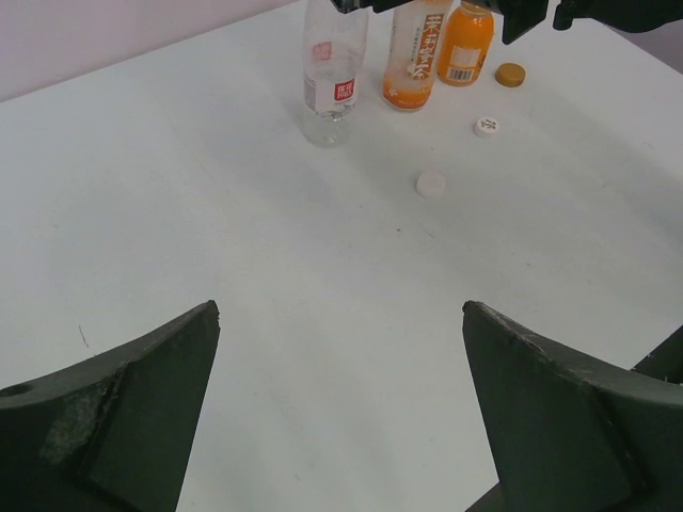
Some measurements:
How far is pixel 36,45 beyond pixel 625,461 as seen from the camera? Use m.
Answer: Depth difference is 0.477 metres.
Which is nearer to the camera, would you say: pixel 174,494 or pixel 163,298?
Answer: Pixel 174,494 is closer to the camera.
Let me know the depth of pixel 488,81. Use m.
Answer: Its depth is about 0.592 metres.
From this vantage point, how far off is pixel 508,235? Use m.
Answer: 0.468 metres.
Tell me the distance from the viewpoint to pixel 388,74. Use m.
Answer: It's about 0.527 metres away.
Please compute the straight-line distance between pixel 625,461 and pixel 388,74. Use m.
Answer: approx 0.534 metres
